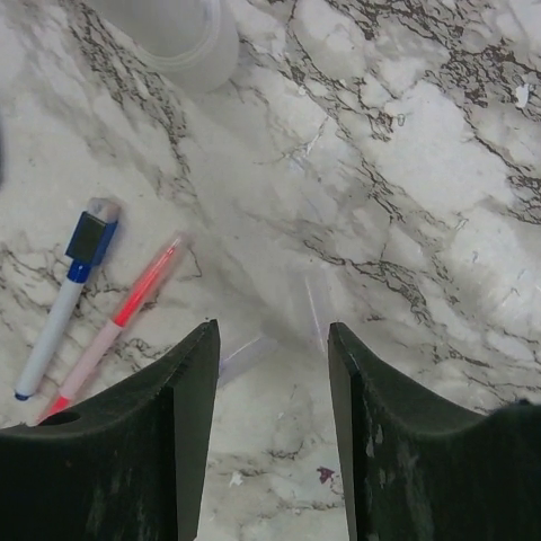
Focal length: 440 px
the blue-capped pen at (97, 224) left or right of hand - left
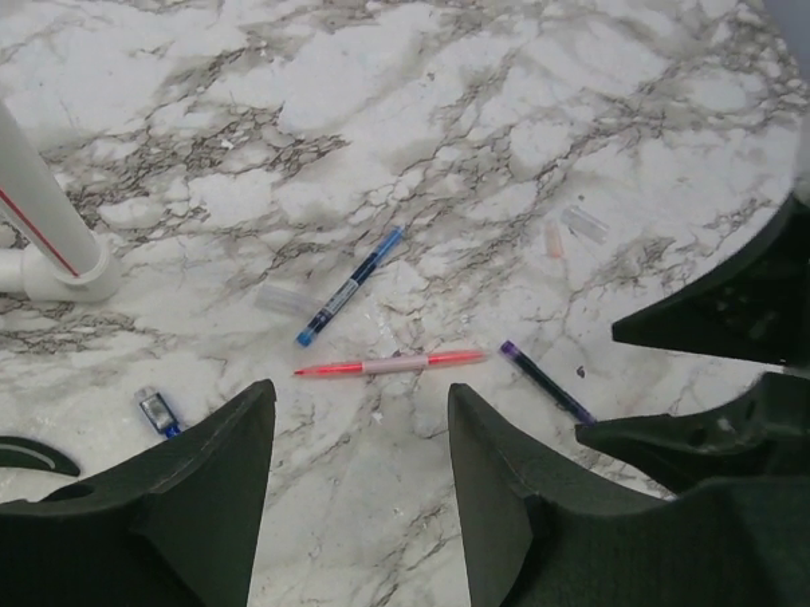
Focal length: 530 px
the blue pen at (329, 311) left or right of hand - left
